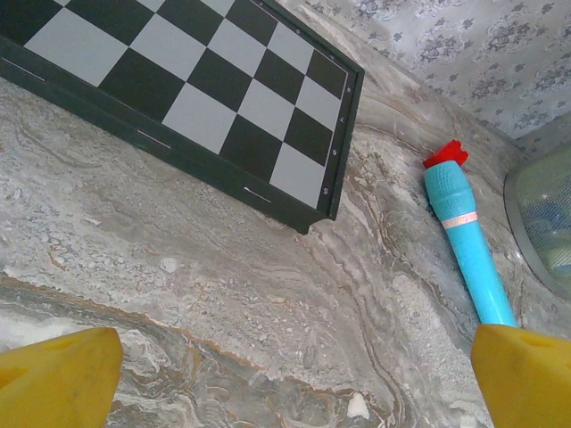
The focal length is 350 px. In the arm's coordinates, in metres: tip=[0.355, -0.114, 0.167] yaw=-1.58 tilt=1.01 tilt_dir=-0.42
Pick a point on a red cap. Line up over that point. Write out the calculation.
Red cap: pixel (452, 152)
Going straight down, the gripper lands at: (161, 364)
Error right in the image ≈ 0.304 m
Error up in the image ≈ 0.247 m
Image right, in the arm's axes = (cos(yaw), sin(yaw)) = (cos(-1.58), sin(-1.58)) = (-0.009, -1.000)
Image up, in the arm's axes = (-sin(yaw), cos(yaw)) = (1.000, -0.009)
Move = error right × image right + error up × image up = 0.304 × (-0.009, -1.000) + 0.247 × (1.000, -0.009) = (0.244, -0.306) m
Target = tip + move = (0.355, -0.114) + (0.244, -0.306) = (0.599, -0.420) m
Length of the move = √(0.244² + (-0.306)²) = 0.391 m
Lined up before the move (within 0.02 m)? 0.391 ≥ 0.02, so no
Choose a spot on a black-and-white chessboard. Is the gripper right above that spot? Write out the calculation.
Black-and-white chessboard: pixel (230, 76)
Going straight down, the gripper lands at: (161, 364)
Error right in the image ≈ 0.008 m
Error up in the image ≈ 0.194 m
Image right, in the arm's axes = (cos(yaw), sin(yaw)) = (cos(-1.58), sin(-1.58)) = (-0.009, -1.000)
Image up, in the arm's axes = (-sin(yaw), cos(yaw)) = (1.000, -0.009)
Move = error right × image right + error up × image up = 0.008 × (-0.009, -1.000) + 0.194 × (1.000, -0.009) = (0.194, -0.010) m
Target = tip + move = (0.355, -0.114) + (0.194, -0.010) = (0.549, -0.124) m
Length of the move = √(0.194² + (-0.010)²) = 0.194 m
Lined up (within 0.02 m)? 0.194 ≥ 0.02, so no
